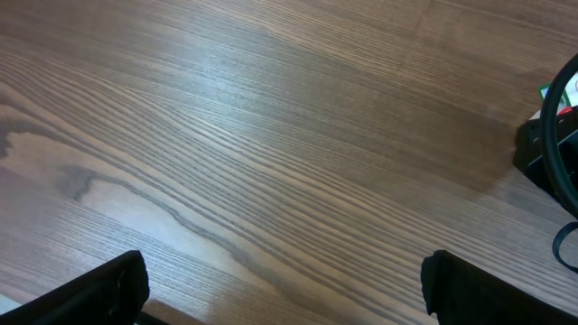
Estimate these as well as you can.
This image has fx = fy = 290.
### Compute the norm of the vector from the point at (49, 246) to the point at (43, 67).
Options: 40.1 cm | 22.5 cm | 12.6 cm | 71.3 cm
22.5 cm

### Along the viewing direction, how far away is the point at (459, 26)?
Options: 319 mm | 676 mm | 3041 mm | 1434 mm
319 mm

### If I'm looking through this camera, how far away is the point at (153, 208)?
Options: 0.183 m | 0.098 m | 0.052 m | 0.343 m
0.343 m

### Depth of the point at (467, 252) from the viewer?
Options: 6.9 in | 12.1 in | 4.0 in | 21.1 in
12.1 in

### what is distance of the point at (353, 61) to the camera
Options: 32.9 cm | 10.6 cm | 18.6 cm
32.9 cm

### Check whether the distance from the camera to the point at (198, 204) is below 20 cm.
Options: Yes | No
No

